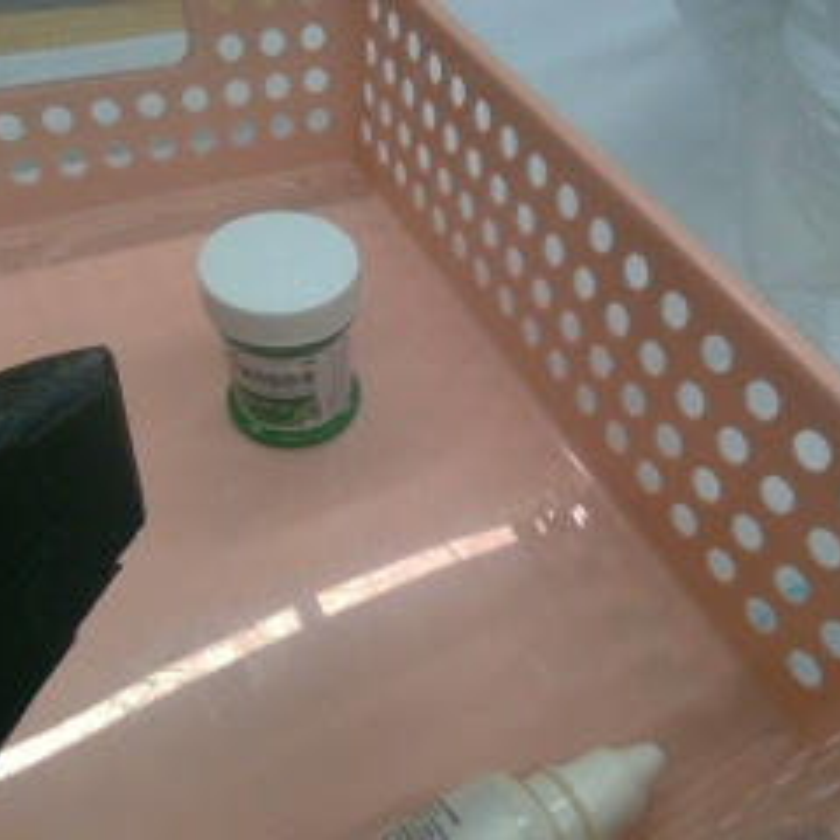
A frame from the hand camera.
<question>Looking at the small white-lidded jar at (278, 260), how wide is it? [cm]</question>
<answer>3.2 cm.</answer>
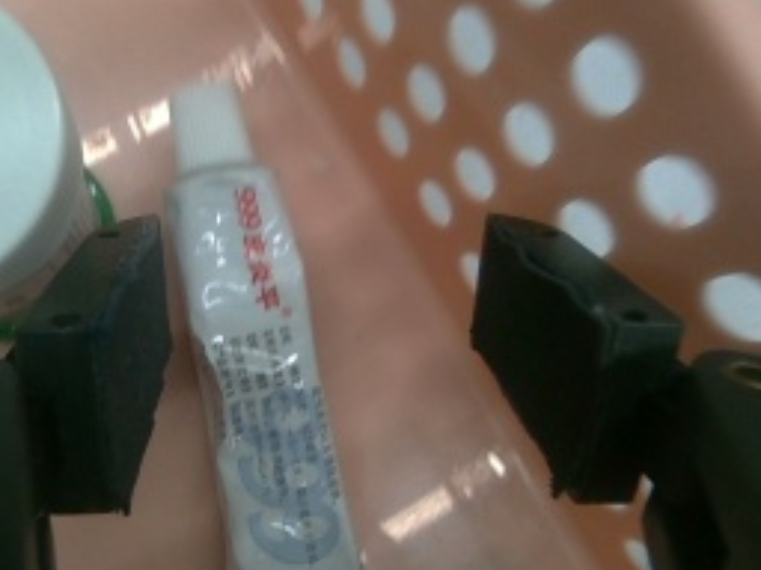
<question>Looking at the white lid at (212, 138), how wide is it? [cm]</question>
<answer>1.2 cm.</answer>
